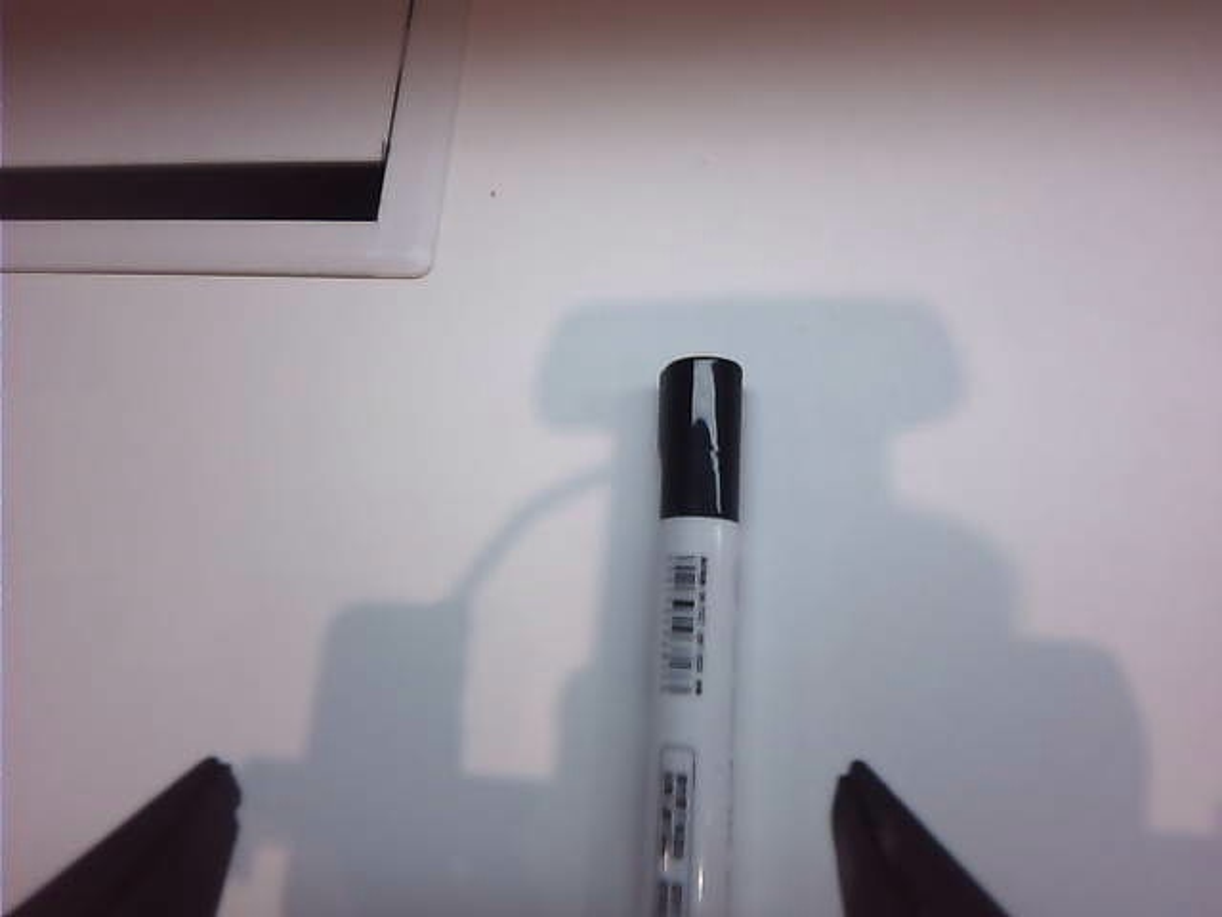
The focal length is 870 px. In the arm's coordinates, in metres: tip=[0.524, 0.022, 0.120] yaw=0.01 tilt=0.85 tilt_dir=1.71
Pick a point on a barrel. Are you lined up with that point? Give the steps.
Barrel: pixel (688, 652)
Spot straight below the gripper: (632, 764)
Gap right in the picture ≈ 0.012 m
Gap up in the picture ≈ 0.020 m
Picture right, in the arm's axes = (cos(yaw), sin(yaw)) = (cos(0.01), sin(0.01)) = (1.000, 0.010)
Picture up, in the arm's axes = (-sin(yaw), cos(yaw)) = (-0.010, 1.000)
Move = gap right · picture right + gap up · picture up = 0.012 · (1.000, 0.010) + 0.020 · (-0.010, 1.000) = (0.012, 0.020) m
Target = tip + move = (0.524, 0.022) + (0.012, 0.020) = (0.536, 0.042) m
Distance to move = √(0.012² + 0.020²) = 0.023 m
Lined up (within 0.02 m)? 0.023 ≥ 0.02, so no
